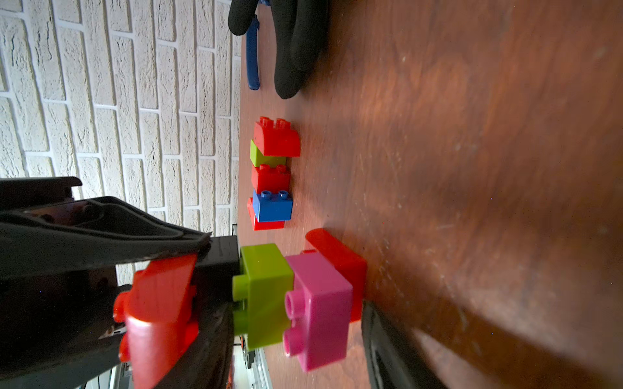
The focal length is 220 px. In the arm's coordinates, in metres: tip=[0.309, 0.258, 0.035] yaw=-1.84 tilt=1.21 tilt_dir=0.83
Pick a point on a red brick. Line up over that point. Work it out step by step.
Red brick: at (339, 259)
Going straight down, the gripper lands at: (302, 315)
Offset right in the image ≈ -0.006 m (measured in the arm's xy plane; from this camera angle, the point appears right of the landing spot)
Offset up in the image ≈ 0.019 m
Image right, in the arm's axes = (cos(yaw), sin(yaw)) = (cos(-1.84), sin(-1.84)) = (-0.266, -0.964)
Image up, in the arm's axes = (-sin(yaw), cos(yaw)) = (0.964, -0.266)
Move = offset right × image right + offset up × image up = -0.006 × (-0.266, -0.964) + 0.019 × (0.964, -0.266) = (0.020, 0.001) m
Target = tip + move = (0.309, 0.258) + (0.020, 0.001) = (0.329, 0.259) m
Distance to move = √(0.020² + 0.001²) = 0.02002 m
Lined up before the move (within 0.02 m)? 0.02002 ≥ 0.02, so no
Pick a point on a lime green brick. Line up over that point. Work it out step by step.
Lime green brick: at (266, 296)
Going straight down, the gripper lands at: (302, 315)
Offset right in the image ≈ -0.003 m
Offset up in the image ≈ 0.010 m
Image right, in the arm's axes = (cos(yaw), sin(yaw)) = (cos(-1.84), sin(-1.84)) = (-0.266, -0.964)
Image up, in the arm's axes = (-sin(yaw), cos(yaw)) = (0.964, -0.266)
Move = offset right × image right + offset up × image up = -0.003 × (-0.266, -0.964) + 0.010 × (0.964, -0.266) = (0.010, 0.000) m
Target = tip + move = (0.309, 0.258) + (0.010, 0.000) = (0.319, 0.258) m
Distance to move = √(0.010² + 0.000²) = 0.010 m
Lined up before the move (within 0.02 m)? 0.010 < 0.02, so yes
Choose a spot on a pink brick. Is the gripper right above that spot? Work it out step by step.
Pink brick: at (319, 309)
Going straight down, the gripper lands at: (302, 315)
Offset right in the image ≈ 0.014 m
Offset up in the image ≈ 0.009 m
Image right, in the arm's axes = (cos(yaw), sin(yaw)) = (cos(-1.84), sin(-1.84)) = (-0.266, -0.964)
Image up, in the arm's axes = (-sin(yaw), cos(yaw)) = (0.964, -0.266)
Move = offset right × image right + offset up × image up = 0.014 × (-0.266, -0.964) + 0.009 × (0.964, -0.266) = (0.005, -0.016) m
Target = tip + move = (0.309, 0.258) + (0.005, -0.016) = (0.314, 0.242) m
Distance to move = √(0.005² + (-0.016)²) = 0.017 m
Lined up (within 0.02 m)? 0.017 < 0.02, so yes
